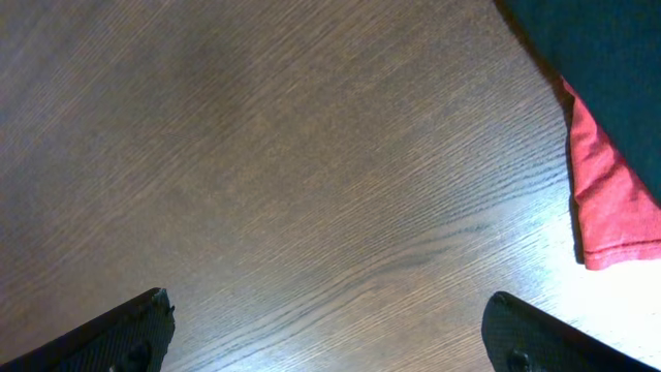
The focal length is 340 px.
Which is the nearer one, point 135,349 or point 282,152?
point 135,349

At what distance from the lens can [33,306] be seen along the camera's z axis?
338mm

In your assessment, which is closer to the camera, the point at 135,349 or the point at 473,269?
the point at 135,349

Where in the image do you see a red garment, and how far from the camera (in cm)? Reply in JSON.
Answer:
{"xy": [609, 196], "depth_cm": 22.4}

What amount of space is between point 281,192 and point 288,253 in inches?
2.06

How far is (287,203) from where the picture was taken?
0.270 m

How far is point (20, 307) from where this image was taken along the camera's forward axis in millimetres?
341

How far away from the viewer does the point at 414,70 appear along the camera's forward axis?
234 millimetres

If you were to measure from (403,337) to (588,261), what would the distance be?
0.489ft

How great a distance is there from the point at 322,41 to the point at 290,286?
19.7 cm

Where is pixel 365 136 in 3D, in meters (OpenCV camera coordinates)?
(0.028, -0.036, 0.250)

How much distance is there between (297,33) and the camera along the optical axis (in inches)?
9.51

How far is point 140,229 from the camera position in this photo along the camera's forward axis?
298 millimetres

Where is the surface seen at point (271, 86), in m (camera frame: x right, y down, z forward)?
(-0.043, -0.074, 0.253)

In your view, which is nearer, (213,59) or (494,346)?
(494,346)

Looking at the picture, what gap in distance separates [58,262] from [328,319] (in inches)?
10.51

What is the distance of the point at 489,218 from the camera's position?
0.248 metres

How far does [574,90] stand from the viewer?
0.695ft
